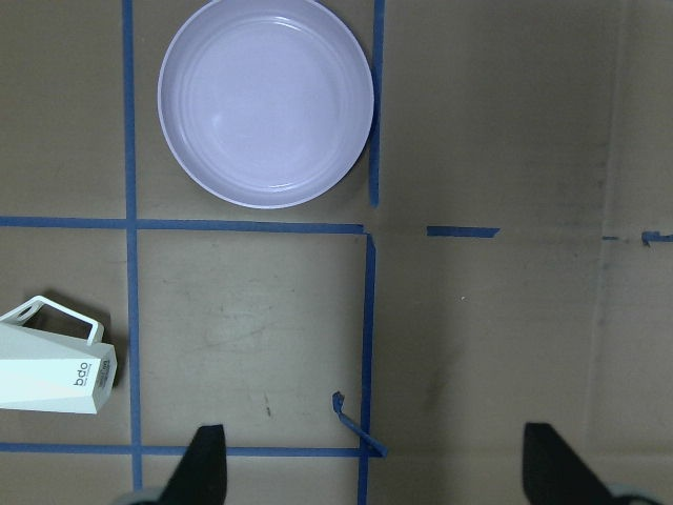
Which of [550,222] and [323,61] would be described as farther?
[550,222]

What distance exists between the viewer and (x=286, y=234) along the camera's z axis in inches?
18.59

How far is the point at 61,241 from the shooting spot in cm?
46.8

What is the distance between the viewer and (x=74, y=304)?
18.75 inches

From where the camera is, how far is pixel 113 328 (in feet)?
1.573

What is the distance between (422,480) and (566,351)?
0.648 feet

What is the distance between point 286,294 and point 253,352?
6.8 cm

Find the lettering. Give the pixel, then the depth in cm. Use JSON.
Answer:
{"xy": [79, 371], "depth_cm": 42.5}

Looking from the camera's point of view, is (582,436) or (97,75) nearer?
(97,75)

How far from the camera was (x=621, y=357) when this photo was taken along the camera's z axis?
1.631 ft

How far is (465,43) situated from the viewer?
454 mm

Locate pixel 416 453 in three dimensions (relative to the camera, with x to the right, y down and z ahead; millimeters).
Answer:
(80, 205, 501)

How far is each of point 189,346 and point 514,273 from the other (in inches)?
12.98

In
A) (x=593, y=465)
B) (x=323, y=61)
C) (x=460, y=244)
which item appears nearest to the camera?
(x=323, y=61)

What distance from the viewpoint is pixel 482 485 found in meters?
0.507

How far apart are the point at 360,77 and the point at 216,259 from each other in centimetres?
21.8

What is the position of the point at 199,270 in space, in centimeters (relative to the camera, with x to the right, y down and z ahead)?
(-13.6, 1.6, 47.5)

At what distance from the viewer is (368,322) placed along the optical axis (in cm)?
48.4
